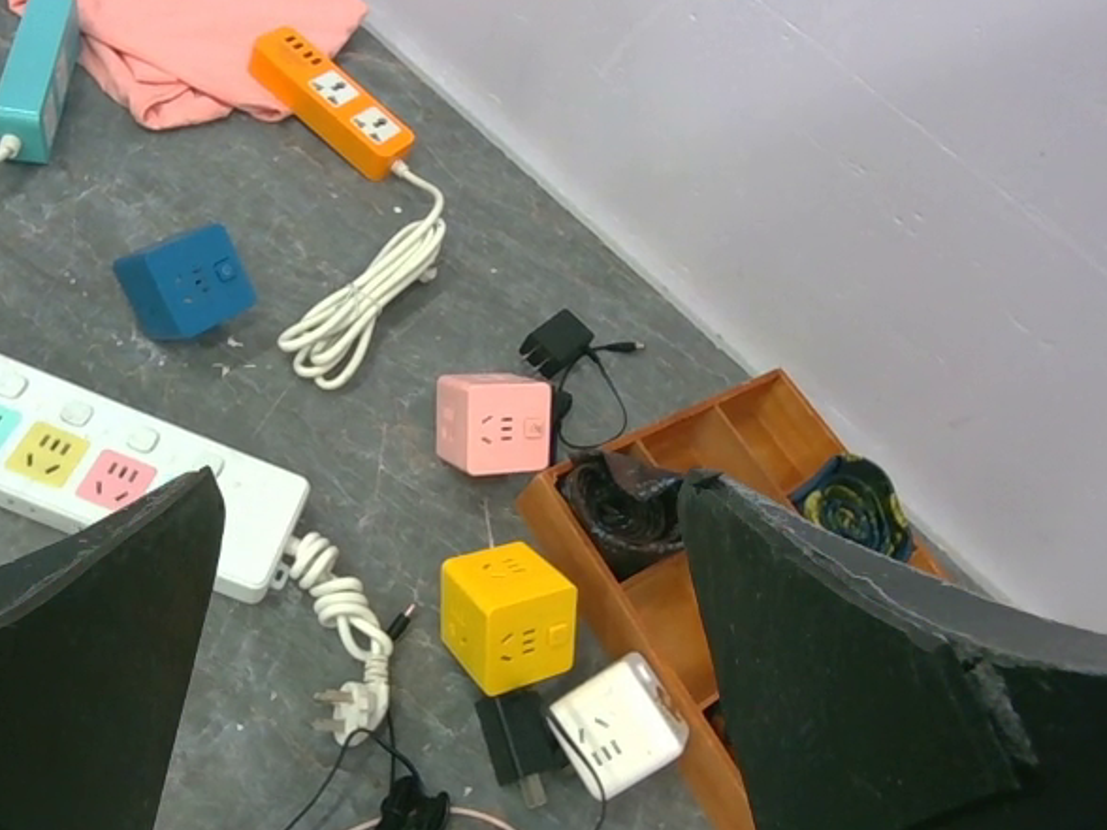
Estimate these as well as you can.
[request] In a left-right mirrored copy of the photo, which side of the white plug located at [620, 727] is the blue cube plug located at [183, 279] on, right or left?
[A] right
[B] left
[reply] [A]
[request] In image coordinates where y increases downward, which object has the smaller y value: the white plug located at [620, 727] or the blue cube plug located at [183, 279]?
[A] the white plug
[B] the blue cube plug
[reply] [B]
[request] Keeping the yellow cube located at [505, 590] visible while masking the blue cube plug located at [183, 279], from which side of the image should a card slide in: right or left?
[A] right
[B] left
[reply] [B]
[request] If a loop walks image rows from top to bottom, which of the blue cube plug located at [183, 279] or the white plug located at [620, 727] does it hit last?
[A] the white plug
[B] the blue cube plug
[reply] [A]
